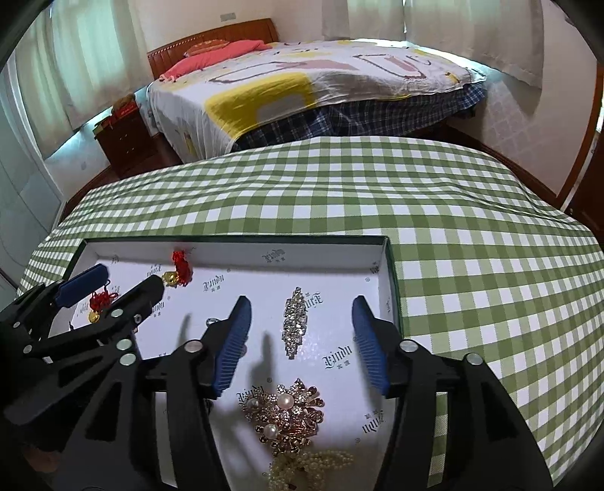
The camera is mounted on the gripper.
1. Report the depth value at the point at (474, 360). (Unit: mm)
roughly 57 mm
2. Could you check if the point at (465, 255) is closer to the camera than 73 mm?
no
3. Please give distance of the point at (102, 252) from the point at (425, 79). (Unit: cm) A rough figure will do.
roughly 99 cm
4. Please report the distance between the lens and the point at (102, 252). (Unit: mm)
roughly 205 mm
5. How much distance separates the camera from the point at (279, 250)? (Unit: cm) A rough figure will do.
roughly 16 cm
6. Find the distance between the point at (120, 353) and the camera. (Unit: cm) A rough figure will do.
roughly 6 cm
